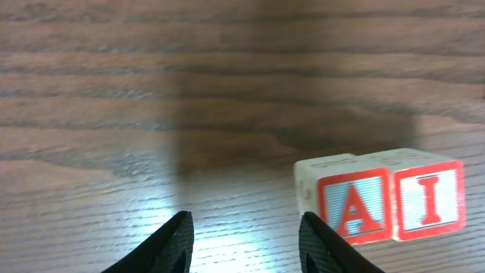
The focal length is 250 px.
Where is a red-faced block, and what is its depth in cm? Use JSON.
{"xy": [427, 174], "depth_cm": 9.5}
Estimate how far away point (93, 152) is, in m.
0.113
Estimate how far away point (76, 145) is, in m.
0.112
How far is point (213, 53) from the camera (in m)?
0.113
